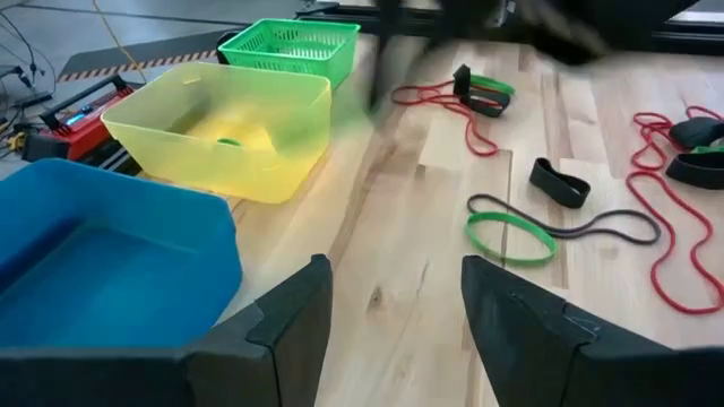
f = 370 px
Of pixel (x=296, y=54) and pixel (x=110, y=331), the one farther from the camera is pixel (x=296, y=54).
Between pixel (x=384, y=306) and pixel (x=644, y=139), the one more in the foreground is pixel (x=384, y=306).
Seen from the camera, pixel (x=701, y=189) lies at a depth of 31.4 cm.
Between pixel (x=20, y=345) and pixel (x=198, y=126), the one lying at greater depth is pixel (x=198, y=126).
Measured in 3D, the distance from pixel (x=296, y=54) to pixel (x=198, y=126) is 19.0 cm.
In the real scene, pixel (x=701, y=189) and pixel (x=644, y=139) are separated by 7.6 cm, point to point.
The Euclidean distance from pixel (x=110, y=331) to pixel (x=384, y=306) measures 18.7 cm.
